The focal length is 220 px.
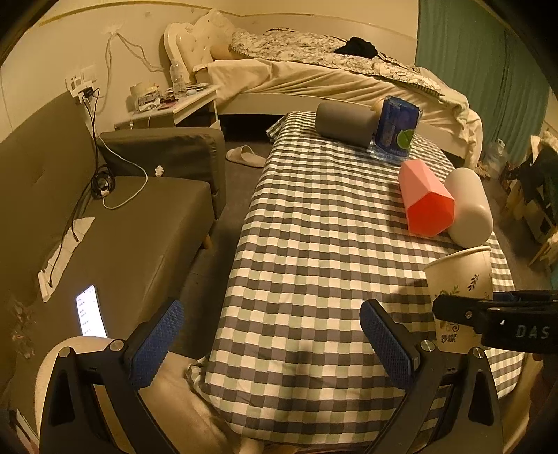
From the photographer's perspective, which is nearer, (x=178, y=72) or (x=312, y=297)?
(x=312, y=297)

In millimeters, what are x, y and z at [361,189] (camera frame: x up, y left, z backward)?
(65, -118, -258)

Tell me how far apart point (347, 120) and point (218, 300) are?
2.031 ft

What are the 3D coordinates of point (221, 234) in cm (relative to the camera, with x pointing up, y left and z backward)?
(2.0, 19.9, -85.3)

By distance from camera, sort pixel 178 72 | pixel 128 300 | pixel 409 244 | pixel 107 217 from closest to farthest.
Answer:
pixel 409 244
pixel 128 300
pixel 107 217
pixel 178 72

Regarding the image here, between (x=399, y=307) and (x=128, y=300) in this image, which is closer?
(x=399, y=307)

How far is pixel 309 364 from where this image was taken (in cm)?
13.6

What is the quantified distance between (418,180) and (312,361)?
0.703 feet

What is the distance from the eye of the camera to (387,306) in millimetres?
161

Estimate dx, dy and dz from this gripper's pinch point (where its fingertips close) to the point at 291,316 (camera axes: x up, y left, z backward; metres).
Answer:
(-0.025, -0.016, -0.029)

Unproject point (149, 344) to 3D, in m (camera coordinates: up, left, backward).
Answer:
(-0.043, 0.050, -0.070)

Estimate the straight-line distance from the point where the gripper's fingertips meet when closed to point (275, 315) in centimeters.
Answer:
3.9

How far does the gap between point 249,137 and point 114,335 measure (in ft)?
4.711

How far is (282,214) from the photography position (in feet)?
0.751

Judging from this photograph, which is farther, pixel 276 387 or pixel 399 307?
pixel 399 307

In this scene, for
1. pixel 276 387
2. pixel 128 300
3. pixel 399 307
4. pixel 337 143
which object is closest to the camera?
pixel 276 387

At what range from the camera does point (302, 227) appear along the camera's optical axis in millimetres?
216

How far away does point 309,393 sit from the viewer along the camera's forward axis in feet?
0.401

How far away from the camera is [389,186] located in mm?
263

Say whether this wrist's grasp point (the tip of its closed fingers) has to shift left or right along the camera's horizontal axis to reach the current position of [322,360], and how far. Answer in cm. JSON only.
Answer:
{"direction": "right", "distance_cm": 3.8}

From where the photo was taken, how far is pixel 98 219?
518mm

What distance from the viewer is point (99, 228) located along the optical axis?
1.622ft

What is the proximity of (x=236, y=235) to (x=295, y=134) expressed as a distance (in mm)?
561

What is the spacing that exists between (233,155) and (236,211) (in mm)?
484

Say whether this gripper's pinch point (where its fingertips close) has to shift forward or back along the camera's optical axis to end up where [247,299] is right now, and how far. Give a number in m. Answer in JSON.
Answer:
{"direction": "forward", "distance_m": 0.039}

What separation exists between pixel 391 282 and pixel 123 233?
60.2 cm

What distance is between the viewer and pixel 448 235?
209 millimetres
